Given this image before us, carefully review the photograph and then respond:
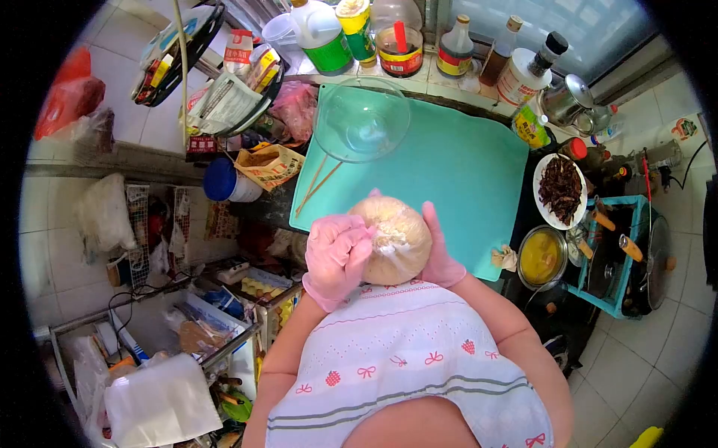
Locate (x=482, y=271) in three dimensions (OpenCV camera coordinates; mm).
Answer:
(337, 120, 644)

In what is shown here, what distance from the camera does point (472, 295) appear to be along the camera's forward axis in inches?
13.36

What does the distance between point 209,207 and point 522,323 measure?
1.24 metres

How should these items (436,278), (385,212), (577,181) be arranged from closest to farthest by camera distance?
(385,212), (436,278), (577,181)

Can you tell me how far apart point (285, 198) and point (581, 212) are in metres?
0.95

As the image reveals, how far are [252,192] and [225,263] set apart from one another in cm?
39.6

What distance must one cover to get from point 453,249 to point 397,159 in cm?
31.6

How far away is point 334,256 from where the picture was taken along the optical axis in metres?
0.27

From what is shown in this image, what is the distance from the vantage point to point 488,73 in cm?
44.1

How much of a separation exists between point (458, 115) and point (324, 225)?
577 mm

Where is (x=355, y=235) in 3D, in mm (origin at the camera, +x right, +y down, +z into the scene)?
(-21, 3, 283)

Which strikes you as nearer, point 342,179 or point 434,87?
point 434,87

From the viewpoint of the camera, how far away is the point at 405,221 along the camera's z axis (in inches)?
11.66

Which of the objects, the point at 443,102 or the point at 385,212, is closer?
the point at 385,212

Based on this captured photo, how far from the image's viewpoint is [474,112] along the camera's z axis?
0.58 metres

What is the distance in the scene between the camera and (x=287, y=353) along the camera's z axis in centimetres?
31.4

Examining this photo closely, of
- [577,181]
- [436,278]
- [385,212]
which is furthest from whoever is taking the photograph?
[577,181]

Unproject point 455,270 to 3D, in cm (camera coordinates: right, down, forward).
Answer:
(13.5, 6.1, 35.6)

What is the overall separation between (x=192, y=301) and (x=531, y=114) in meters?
1.27

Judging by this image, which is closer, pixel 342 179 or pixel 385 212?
pixel 385 212

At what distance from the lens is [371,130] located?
65.2 centimetres

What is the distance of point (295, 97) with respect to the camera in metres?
0.58

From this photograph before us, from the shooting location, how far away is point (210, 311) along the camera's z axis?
66.8 cm
